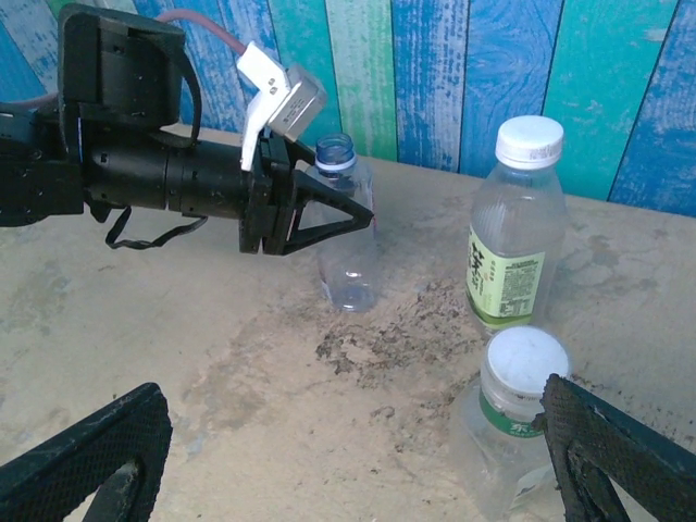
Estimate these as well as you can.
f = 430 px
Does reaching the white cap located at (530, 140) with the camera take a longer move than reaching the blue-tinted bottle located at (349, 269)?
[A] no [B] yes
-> A
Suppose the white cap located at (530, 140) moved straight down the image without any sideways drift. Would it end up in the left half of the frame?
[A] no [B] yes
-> A
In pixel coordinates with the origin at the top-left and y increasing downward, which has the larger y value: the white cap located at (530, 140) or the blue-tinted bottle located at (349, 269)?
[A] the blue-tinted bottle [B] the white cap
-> A
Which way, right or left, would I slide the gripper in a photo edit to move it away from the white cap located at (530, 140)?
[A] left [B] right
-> A
